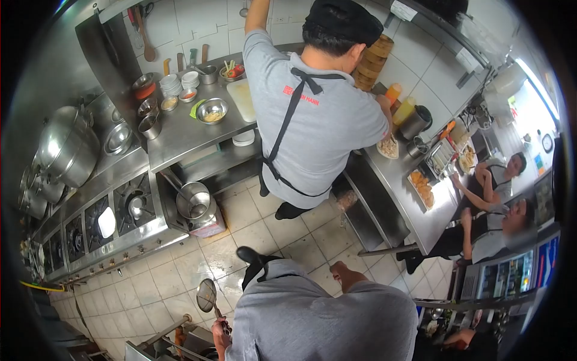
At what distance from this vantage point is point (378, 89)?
111.9 cm

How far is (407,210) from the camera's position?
2.621 feet

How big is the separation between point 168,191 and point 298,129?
865 mm

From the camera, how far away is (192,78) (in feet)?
2.964

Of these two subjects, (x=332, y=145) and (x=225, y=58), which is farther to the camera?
(x=225, y=58)

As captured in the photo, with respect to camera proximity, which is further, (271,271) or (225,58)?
(225,58)

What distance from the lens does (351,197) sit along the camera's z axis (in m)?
1.460

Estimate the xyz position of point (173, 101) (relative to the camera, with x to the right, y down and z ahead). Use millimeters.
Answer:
(-677, -476, 900)

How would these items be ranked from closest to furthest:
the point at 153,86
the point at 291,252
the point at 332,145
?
the point at 332,145, the point at 153,86, the point at 291,252

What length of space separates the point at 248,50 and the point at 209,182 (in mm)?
1211

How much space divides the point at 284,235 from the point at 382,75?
1.453m

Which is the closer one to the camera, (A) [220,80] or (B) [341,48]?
(B) [341,48]

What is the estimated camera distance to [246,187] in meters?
1.628

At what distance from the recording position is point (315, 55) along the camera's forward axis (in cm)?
37.5

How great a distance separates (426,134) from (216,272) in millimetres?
1859

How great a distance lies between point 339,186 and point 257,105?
114.8 centimetres

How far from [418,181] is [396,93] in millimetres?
567

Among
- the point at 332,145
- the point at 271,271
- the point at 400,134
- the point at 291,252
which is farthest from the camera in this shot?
the point at 291,252

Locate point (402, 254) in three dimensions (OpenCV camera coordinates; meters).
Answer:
(1.198, 0.759, 1.492)

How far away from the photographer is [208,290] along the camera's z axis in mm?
860

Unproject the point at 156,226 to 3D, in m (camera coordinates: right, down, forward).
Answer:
(-0.638, 0.234, 0.742)

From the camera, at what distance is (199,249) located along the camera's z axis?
1.385m

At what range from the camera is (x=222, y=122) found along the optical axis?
916 millimetres
